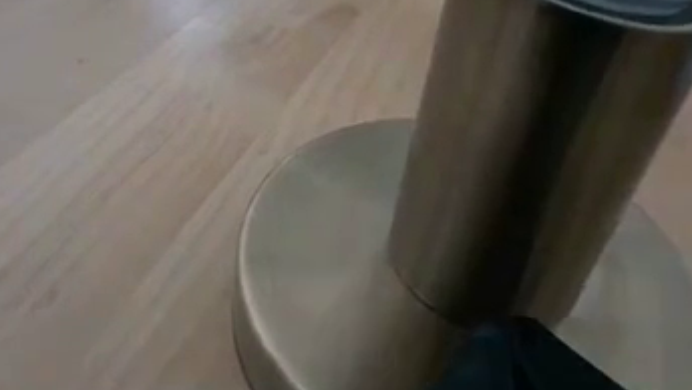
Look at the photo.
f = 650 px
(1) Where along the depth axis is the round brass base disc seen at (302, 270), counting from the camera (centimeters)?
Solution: 12.2 cm
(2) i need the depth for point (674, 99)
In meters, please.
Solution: 0.086 m
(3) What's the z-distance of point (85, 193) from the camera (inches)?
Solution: 6.1 in
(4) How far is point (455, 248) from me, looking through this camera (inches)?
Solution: 4.1 in
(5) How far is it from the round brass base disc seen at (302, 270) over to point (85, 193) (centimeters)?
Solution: 6.1 cm
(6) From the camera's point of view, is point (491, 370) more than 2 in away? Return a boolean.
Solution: true
